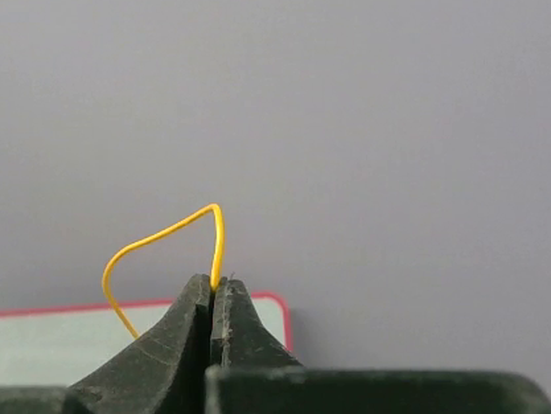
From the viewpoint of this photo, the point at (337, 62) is 58.3 cm away.
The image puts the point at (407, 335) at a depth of 71.0 cm.
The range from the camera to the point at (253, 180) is 64.4 cm.
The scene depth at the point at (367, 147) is 61.8 cm.
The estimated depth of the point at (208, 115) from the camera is 61.8 cm.
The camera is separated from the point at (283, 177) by 64.1 cm.
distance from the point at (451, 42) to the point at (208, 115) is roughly 25.4 cm
